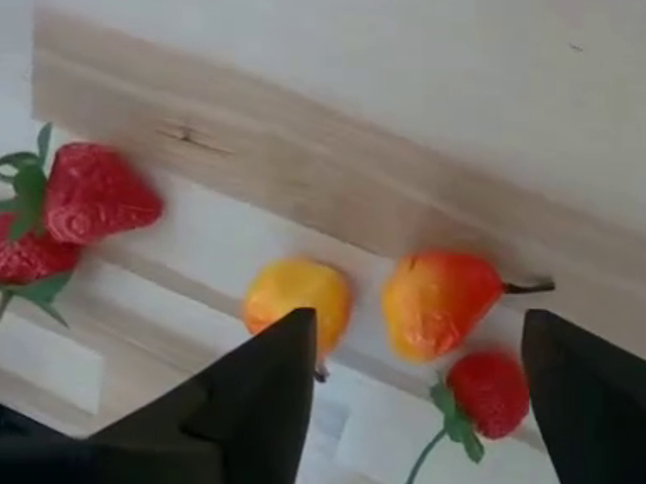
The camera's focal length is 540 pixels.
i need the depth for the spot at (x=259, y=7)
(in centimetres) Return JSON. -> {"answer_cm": 15.4}
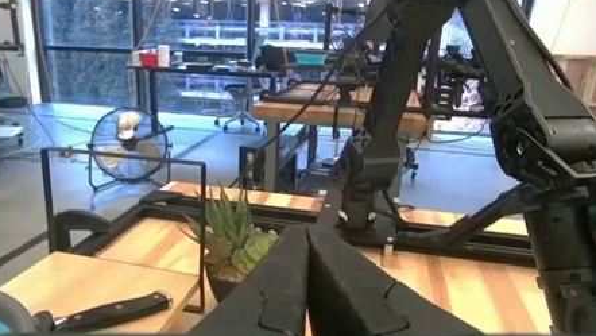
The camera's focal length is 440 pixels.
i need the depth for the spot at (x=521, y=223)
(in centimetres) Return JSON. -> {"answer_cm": 78.0}
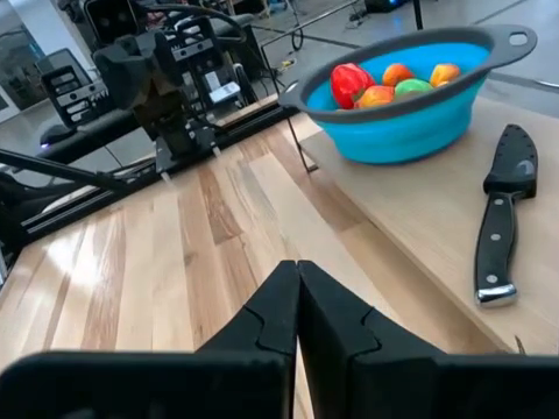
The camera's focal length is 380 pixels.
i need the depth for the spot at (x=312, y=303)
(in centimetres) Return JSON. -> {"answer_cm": 8.1}
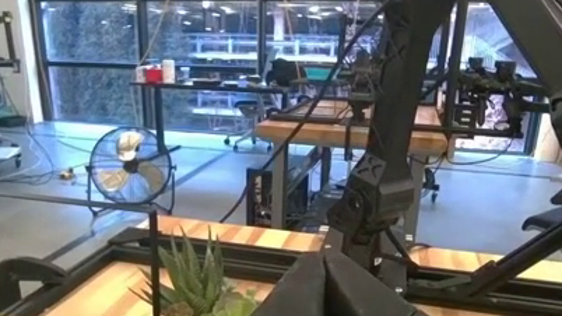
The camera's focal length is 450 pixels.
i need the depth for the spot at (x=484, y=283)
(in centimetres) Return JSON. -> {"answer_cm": 54.8}
